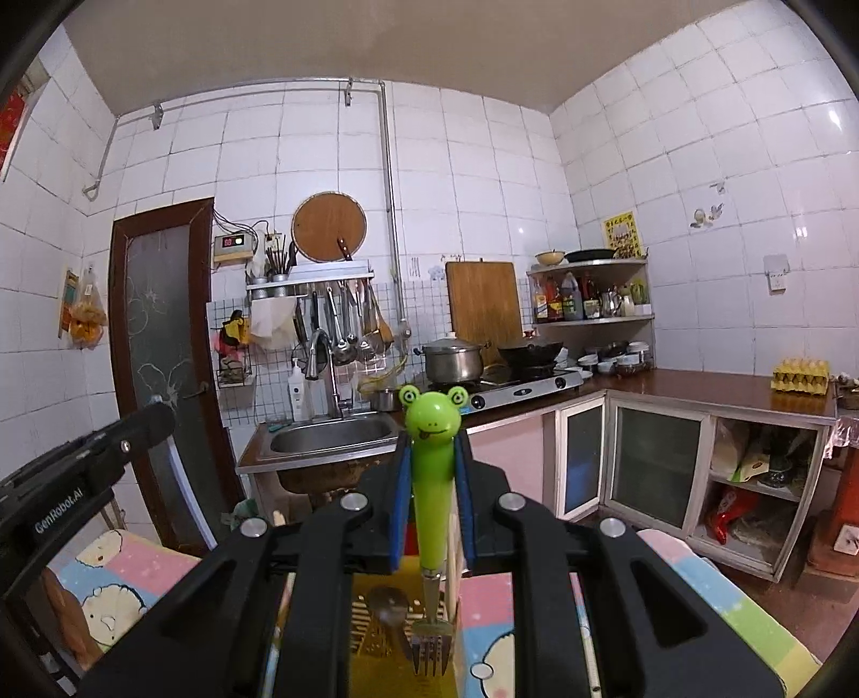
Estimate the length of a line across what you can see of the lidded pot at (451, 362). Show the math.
Physical size ≈ 29.3 cm
Edge pixels: (414, 352), (483, 366)
Size in pixels = sqrt((483 - 414)^2 + (366 - 352)^2) = 70 px
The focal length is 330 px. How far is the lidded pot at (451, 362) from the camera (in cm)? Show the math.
Distance from the camera = focal length * physical size / size in pixels = 330 * 29.3 / 70 = 138.1 cm
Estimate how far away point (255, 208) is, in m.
1.345
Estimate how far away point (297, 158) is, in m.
1.404
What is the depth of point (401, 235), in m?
1.618
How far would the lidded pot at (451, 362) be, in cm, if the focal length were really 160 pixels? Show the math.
Distance from the camera = focal length * physical size / size in pixels = 160 * 29.3 / 70 = 67.0 cm
